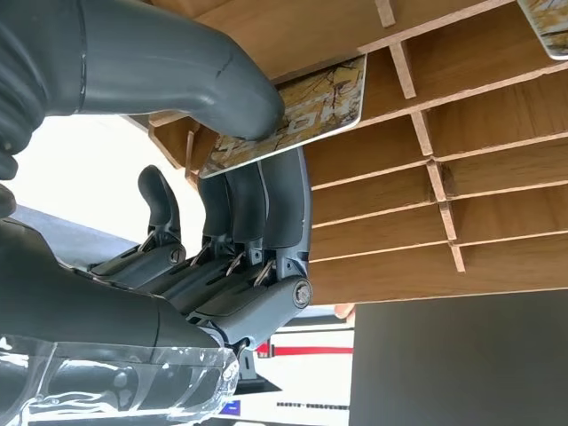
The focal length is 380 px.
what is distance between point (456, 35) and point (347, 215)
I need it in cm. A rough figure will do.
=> 8cm
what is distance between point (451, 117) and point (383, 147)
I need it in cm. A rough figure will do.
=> 3cm
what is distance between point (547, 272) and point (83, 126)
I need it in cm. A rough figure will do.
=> 28cm
